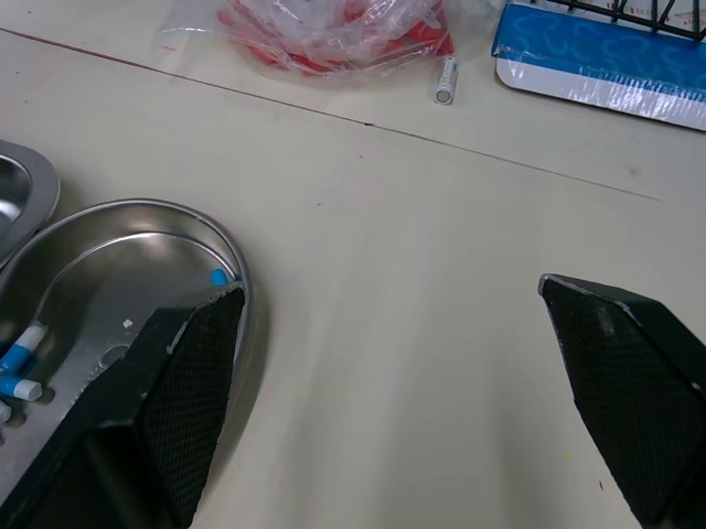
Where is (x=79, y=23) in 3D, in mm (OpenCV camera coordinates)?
(-230, -202, 355)

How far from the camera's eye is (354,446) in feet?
0.570

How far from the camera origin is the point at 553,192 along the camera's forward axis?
0.912 ft

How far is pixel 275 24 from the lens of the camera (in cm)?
27.4

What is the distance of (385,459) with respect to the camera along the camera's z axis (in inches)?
6.77

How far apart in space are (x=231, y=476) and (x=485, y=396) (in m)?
0.111

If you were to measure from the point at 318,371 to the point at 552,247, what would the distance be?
154mm

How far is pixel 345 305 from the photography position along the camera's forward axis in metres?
0.212

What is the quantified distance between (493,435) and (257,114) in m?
0.249

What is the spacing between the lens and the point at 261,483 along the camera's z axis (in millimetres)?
163

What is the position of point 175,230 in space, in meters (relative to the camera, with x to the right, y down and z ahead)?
(-0.090, -0.017, 0.215)

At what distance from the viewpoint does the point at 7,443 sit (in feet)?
0.539

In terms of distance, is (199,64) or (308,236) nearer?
(308,236)

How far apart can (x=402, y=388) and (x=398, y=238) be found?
8.7 cm

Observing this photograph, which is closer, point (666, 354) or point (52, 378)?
point (666, 354)

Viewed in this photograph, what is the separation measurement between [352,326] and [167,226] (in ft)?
0.346

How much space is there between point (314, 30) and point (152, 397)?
277 mm

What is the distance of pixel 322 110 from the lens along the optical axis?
30.8 cm

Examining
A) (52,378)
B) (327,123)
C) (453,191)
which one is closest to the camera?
(52,378)

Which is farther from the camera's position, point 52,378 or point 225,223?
point 225,223

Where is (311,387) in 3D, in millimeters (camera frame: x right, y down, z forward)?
(-19, 53, 186)

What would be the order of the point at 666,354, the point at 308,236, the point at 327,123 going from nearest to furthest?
1. the point at 666,354
2. the point at 308,236
3. the point at 327,123

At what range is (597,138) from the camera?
12.54 inches
